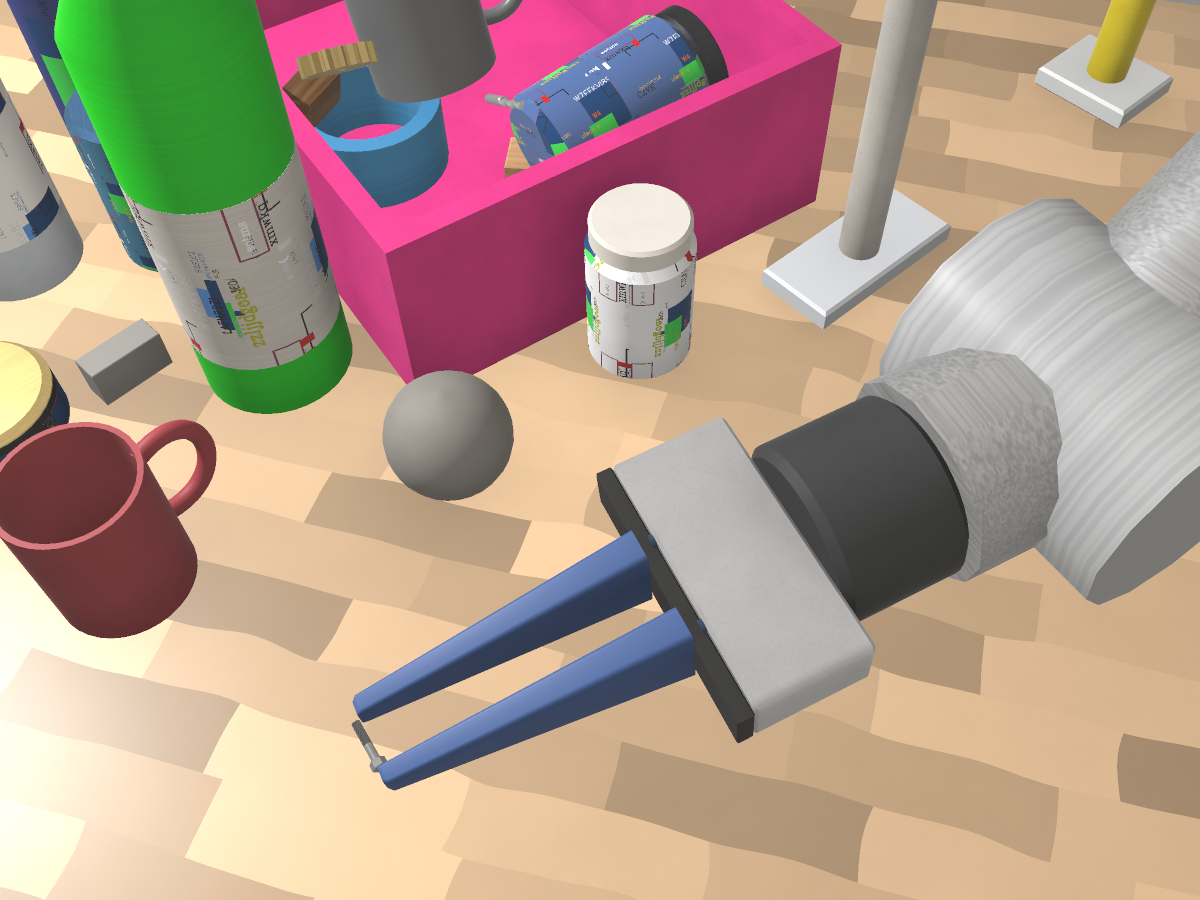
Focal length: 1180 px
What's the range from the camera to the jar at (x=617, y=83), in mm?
699mm

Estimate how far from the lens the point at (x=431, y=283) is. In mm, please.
630mm

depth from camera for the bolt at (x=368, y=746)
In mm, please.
367mm

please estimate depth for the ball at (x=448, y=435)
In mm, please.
599mm

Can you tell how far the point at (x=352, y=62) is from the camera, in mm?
702mm

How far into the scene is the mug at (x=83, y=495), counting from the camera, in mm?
615mm

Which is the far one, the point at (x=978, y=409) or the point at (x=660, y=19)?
the point at (x=660, y=19)

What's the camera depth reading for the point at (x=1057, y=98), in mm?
845mm

